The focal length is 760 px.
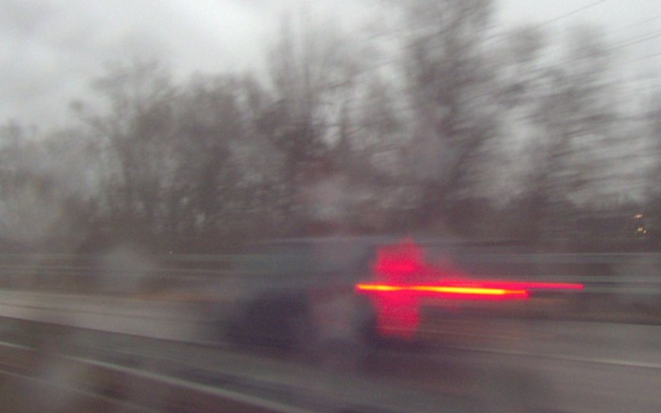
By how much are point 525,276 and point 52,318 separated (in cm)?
1247

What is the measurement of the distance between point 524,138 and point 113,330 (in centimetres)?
1265

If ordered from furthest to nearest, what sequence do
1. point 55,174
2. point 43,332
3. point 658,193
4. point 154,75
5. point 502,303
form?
point 154,75 > point 55,174 > point 658,193 > point 43,332 > point 502,303

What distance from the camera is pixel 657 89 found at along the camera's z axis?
53.9 ft

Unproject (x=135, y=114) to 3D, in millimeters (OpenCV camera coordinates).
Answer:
(-13366, -6170, 53896)

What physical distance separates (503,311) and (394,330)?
127 centimetres

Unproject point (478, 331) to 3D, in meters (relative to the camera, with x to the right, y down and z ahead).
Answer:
(1.35, 1.10, 6.77)

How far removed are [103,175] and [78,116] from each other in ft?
36.1

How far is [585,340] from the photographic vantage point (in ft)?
20.9

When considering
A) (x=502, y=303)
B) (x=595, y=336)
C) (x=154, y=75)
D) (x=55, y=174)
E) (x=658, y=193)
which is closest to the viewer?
(x=595, y=336)

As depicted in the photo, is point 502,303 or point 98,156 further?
point 98,156

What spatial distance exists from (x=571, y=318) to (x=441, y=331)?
3.94 feet

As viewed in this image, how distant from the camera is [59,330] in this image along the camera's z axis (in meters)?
13.4

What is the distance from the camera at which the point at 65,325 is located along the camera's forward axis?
1446 centimetres

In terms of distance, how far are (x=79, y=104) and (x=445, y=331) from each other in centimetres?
4947

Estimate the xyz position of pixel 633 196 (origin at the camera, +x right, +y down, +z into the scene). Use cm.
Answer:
(716, -24, 1746)

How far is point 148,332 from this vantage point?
13.0 meters

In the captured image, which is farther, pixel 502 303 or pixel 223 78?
pixel 223 78

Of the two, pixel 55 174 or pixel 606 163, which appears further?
pixel 55 174

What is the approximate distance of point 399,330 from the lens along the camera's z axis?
7.42 m

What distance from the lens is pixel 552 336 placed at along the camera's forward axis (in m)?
6.31

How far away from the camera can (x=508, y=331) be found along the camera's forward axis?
6.52m

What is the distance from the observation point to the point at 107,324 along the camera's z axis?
1462cm
